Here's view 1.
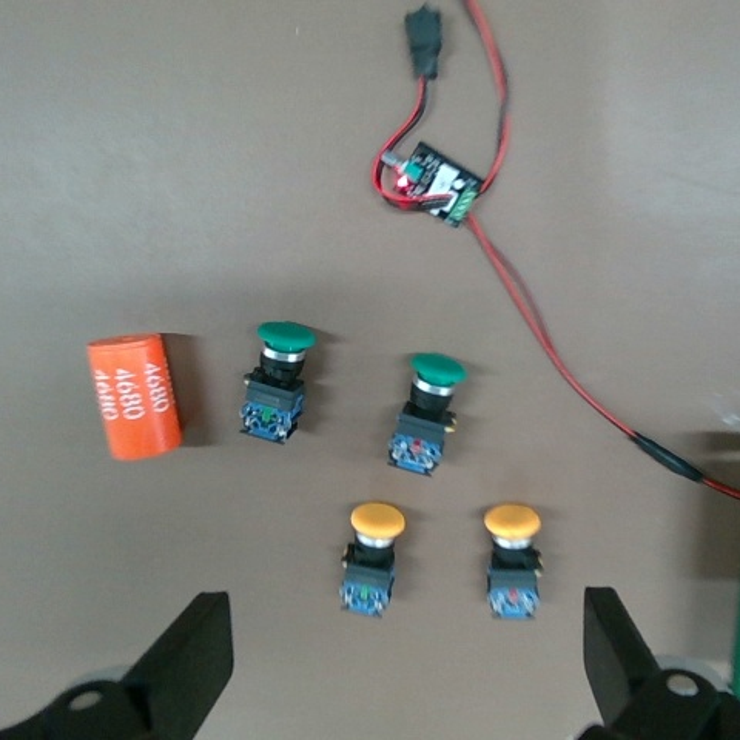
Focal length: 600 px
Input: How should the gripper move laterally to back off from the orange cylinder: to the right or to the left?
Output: right
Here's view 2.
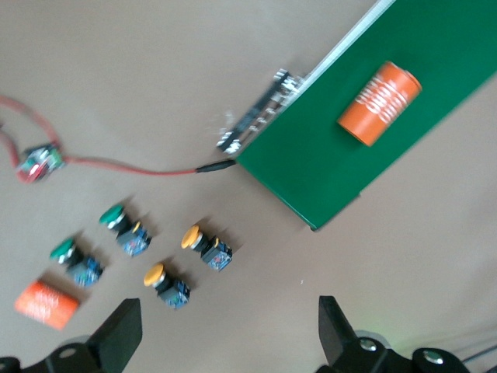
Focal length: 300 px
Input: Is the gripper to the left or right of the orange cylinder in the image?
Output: left
